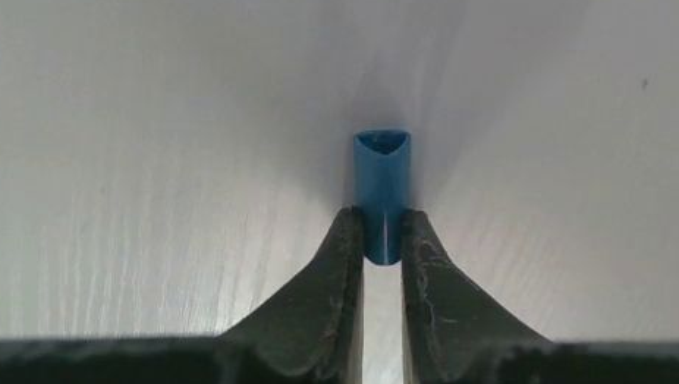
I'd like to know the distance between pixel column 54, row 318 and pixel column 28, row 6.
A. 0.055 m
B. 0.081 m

B

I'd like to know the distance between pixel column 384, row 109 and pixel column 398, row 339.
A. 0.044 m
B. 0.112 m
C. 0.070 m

C

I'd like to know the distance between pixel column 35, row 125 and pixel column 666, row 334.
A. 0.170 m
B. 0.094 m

A

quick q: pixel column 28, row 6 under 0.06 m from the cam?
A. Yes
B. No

B

